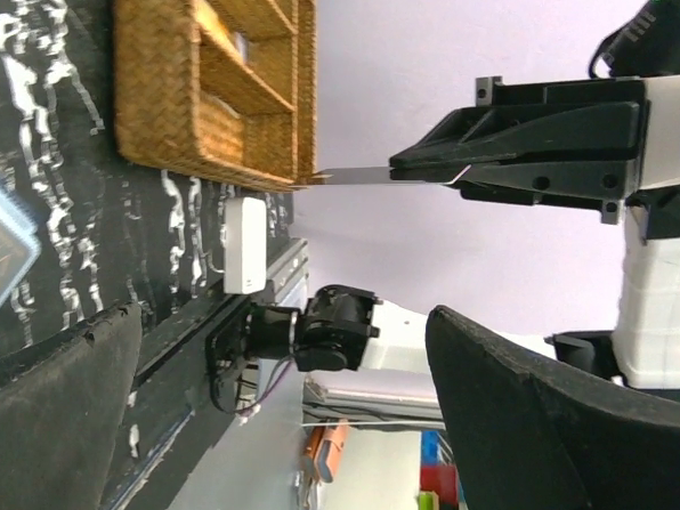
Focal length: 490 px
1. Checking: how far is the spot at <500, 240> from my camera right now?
78 cm.
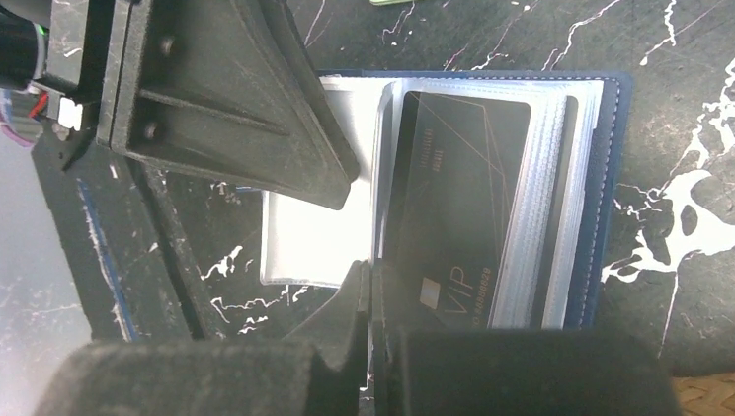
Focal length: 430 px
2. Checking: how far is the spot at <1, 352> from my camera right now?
47 cm.
